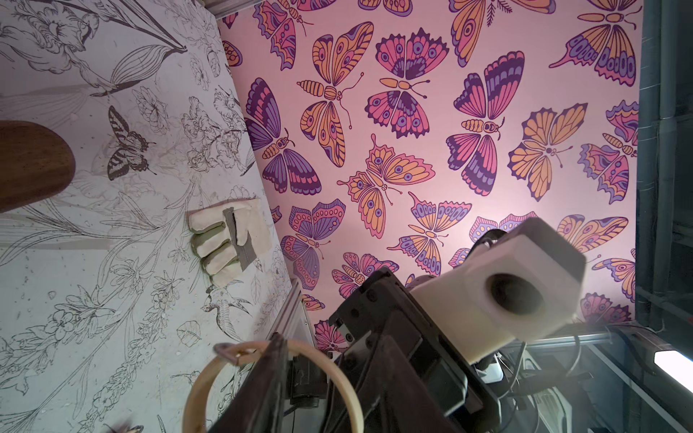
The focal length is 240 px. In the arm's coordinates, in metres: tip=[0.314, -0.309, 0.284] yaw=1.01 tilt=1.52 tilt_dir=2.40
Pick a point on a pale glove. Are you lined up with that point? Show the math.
Pale glove: at (229, 240)
Going straight down, the gripper lands: left of the image
Offset right in the image ~ 0.162 m
Offset up in the image ~ 0.299 m
Image right, in the arm's axes = (cos(yaw), sin(yaw)) = (cos(1.01), sin(1.01)) = (0.532, 0.847)
Image up, in the arm's axes = (-sin(yaw), cos(yaw)) = (-0.847, 0.532)
Move = offset right * image right + offset up * image up = 0.162 * (0.532, 0.847) + 0.299 * (-0.847, 0.532) = (-0.167, 0.296) m
Target = tip + move = (0.314, -0.309) + (-0.167, 0.296) = (0.147, -0.013) m
Distance to move = sqrt((-0.167)**2 + 0.296**2) = 0.340 m
Lined up (within 0.02 m)? 0.340 >= 0.02, so no
